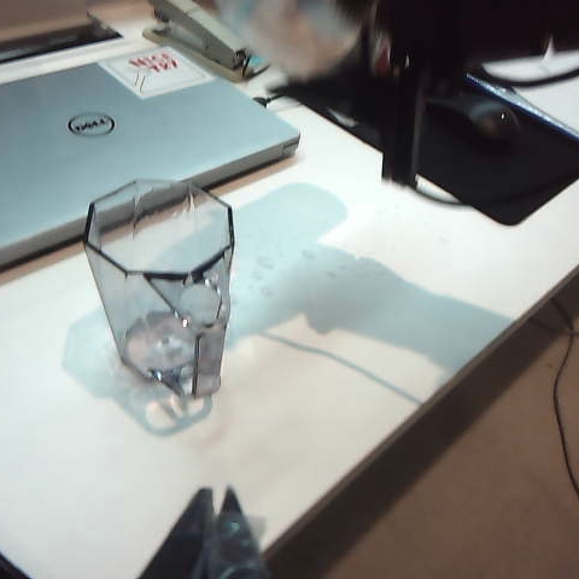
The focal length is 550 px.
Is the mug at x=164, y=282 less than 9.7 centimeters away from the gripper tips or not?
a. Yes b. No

b.

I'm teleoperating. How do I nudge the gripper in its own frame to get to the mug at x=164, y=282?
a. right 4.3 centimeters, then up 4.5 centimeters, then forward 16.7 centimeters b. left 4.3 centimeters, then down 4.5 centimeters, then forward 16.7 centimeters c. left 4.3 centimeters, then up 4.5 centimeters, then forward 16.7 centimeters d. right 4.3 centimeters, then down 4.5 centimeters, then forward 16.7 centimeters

b.

